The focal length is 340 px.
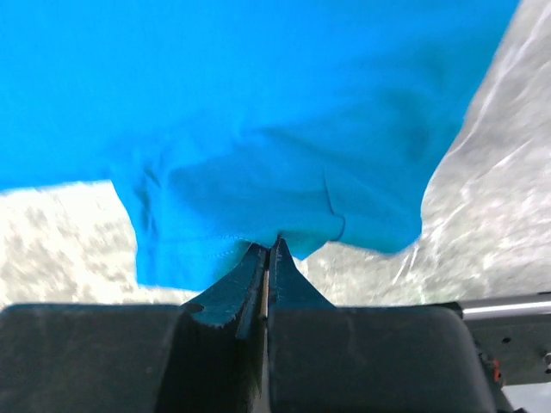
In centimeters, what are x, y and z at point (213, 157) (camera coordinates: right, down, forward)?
(-4.2, -2.9, 20.6)

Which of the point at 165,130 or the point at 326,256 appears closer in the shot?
the point at 165,130

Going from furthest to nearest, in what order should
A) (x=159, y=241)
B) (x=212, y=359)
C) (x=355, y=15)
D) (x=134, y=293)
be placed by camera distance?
(x=134, y=293), (x=159, y=241), (x=355, y=15), (x=212, y=359)

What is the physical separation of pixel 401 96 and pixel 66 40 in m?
0.18

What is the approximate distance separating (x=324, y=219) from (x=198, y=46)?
12.1cm

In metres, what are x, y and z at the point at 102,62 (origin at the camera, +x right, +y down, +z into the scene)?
(-0.099, -0.079, 0.184)

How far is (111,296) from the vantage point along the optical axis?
256mm

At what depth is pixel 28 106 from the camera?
195mm

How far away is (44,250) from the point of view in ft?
0.78

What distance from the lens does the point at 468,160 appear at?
0.21 meters

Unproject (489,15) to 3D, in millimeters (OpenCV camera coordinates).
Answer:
(108, -98, 174)

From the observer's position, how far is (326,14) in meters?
0.17

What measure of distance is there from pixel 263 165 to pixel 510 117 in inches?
5.86

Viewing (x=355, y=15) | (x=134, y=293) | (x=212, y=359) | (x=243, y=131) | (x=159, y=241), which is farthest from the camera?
(x=134, y=293)

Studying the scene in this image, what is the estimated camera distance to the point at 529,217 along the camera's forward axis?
0.739ft

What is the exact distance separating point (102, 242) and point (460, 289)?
26.2cm

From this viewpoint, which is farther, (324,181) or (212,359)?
(324,181)

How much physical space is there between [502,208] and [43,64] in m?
0.29

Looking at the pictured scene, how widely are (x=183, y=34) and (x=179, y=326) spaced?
182 mm

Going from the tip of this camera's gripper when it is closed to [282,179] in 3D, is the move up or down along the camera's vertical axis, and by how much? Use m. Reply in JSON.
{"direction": "up", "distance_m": 0.034}

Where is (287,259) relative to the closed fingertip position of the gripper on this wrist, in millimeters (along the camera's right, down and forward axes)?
(7, 0, -34)

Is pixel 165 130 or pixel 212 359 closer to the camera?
pixel 212 359

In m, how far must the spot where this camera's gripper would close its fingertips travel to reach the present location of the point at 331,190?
0.07

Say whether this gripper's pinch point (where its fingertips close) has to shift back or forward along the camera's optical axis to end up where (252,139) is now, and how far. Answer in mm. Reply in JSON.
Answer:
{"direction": "forward", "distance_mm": 52}

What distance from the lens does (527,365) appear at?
273mm

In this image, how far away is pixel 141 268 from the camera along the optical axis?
0.24 m

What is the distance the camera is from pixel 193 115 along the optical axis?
0.647 ft
